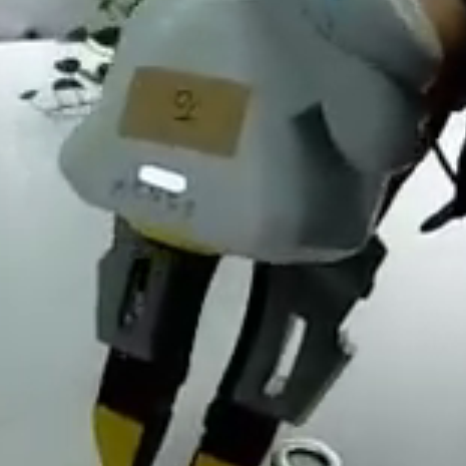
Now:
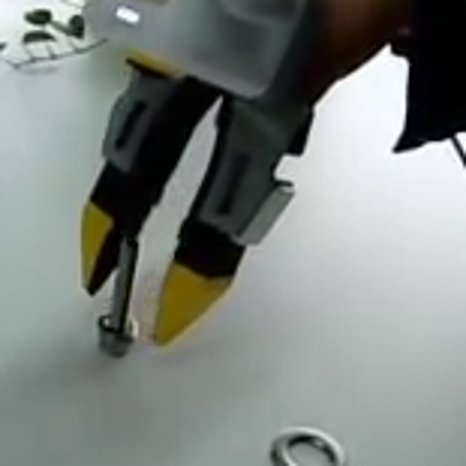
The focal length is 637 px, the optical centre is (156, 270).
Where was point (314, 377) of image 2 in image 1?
hidden
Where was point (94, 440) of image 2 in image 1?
hidden
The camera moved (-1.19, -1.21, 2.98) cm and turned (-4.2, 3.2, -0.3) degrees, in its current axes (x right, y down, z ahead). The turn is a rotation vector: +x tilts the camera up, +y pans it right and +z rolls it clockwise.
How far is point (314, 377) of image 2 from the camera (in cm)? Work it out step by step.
Match in image 1: hidden, so can't triangulate
Estimated depth ≈ 33.5 cm
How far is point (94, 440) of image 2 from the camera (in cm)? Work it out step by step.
Match in image 1: hidden, so can't triangulate
Estimated depth ≈ 26.9 cm
